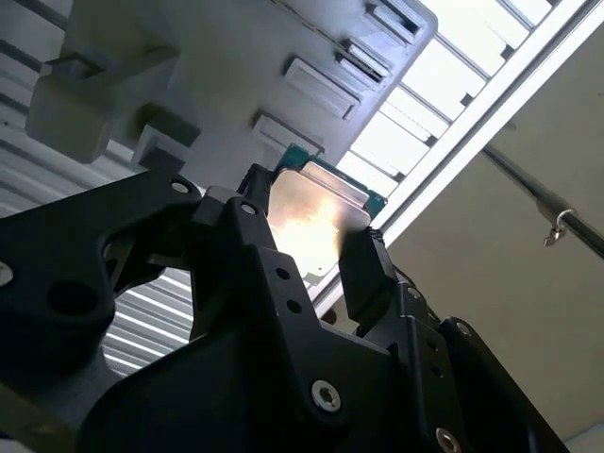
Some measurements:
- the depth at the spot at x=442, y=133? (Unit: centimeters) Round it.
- It's 31 cm away.
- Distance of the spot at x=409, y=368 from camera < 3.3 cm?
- no
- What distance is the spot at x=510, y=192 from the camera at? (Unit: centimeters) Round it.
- Roughly 125 cm.
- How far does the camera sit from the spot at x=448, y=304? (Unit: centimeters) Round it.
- 153 cm.
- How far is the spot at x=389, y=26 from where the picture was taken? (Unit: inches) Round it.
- It's roughly 9 in from the lens.
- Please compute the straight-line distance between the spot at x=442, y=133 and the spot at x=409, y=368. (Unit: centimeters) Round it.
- Just about 27 cm.
